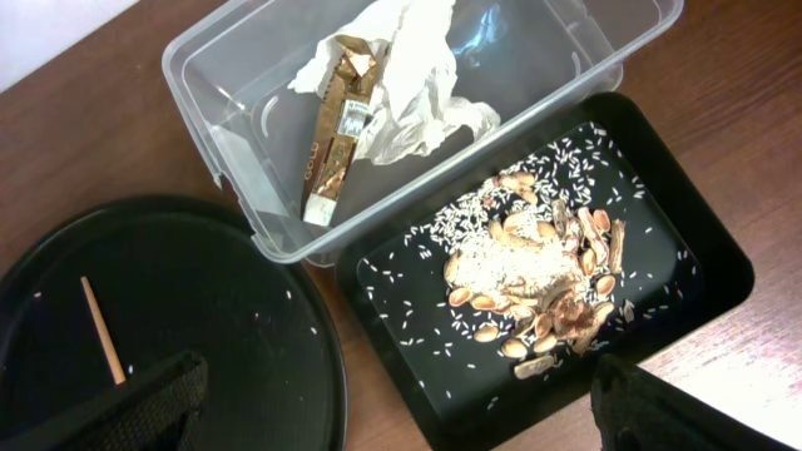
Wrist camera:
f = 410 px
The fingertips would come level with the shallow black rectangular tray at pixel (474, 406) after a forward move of 0.17 metres.
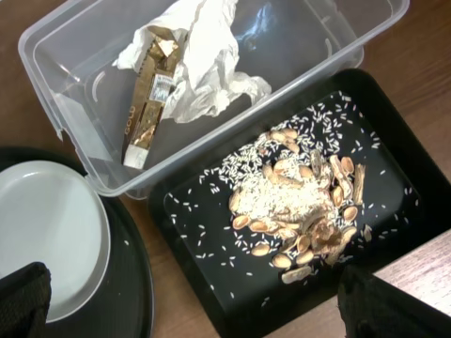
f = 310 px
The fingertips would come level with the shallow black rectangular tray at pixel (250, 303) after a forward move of 0.17 metres.
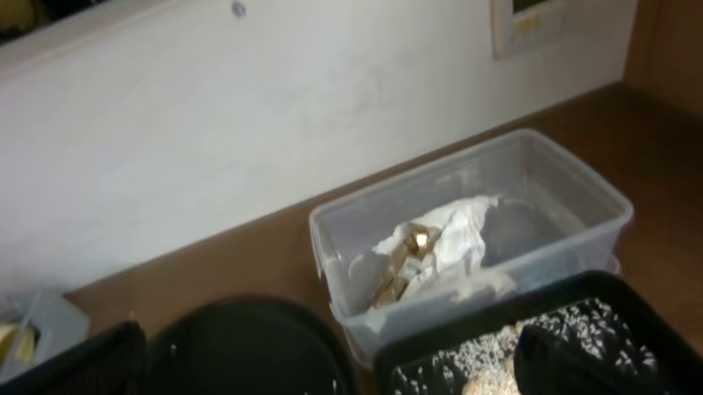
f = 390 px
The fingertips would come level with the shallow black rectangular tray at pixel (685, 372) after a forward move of 0.18 metres.
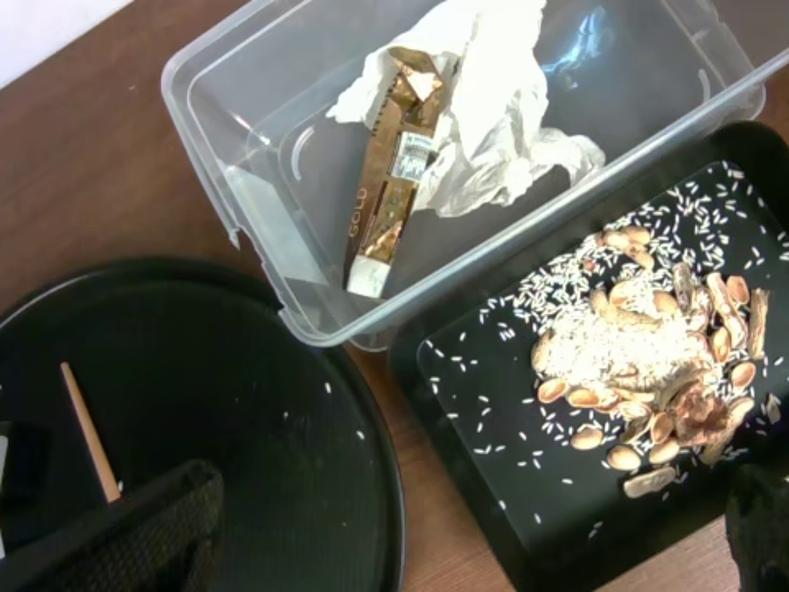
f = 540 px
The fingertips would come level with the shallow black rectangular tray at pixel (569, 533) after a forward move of 0.17 metres.
